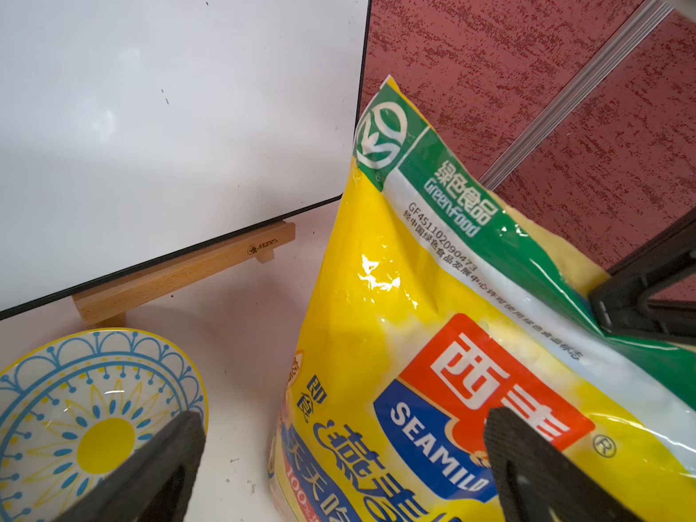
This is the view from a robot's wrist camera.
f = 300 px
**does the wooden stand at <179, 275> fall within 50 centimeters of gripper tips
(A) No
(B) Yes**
(B)

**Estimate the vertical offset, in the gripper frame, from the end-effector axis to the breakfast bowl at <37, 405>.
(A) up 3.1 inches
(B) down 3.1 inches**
(B)

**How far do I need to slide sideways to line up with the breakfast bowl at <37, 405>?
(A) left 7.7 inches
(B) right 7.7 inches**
(A)

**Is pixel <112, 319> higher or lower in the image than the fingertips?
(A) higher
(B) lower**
(A)

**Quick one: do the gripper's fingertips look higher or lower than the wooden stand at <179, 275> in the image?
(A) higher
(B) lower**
(B)

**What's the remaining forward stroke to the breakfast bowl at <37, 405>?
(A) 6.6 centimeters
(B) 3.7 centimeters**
(A)

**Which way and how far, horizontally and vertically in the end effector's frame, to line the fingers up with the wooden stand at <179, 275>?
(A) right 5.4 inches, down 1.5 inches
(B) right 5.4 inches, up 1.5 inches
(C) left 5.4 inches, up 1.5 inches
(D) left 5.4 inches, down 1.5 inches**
(D)

